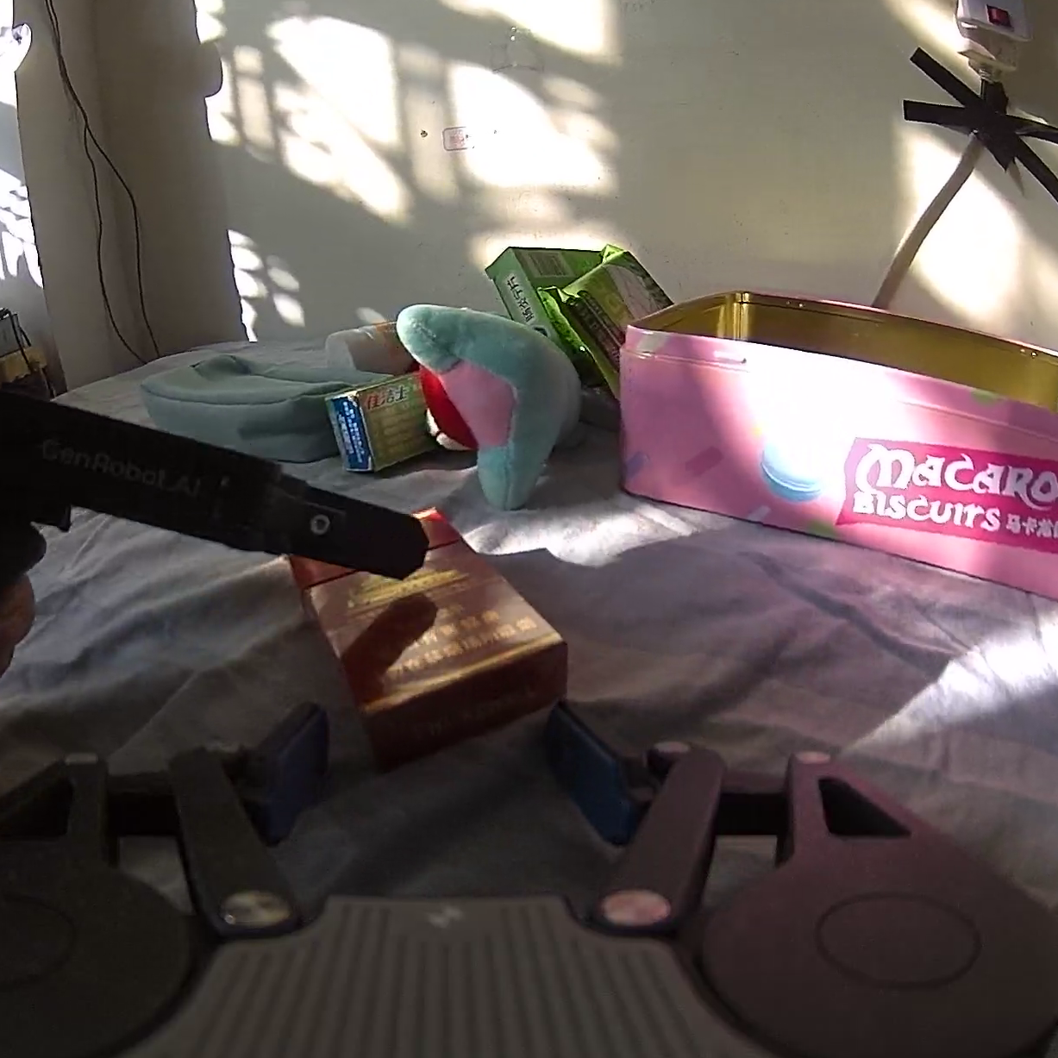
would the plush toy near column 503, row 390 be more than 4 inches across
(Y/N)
N

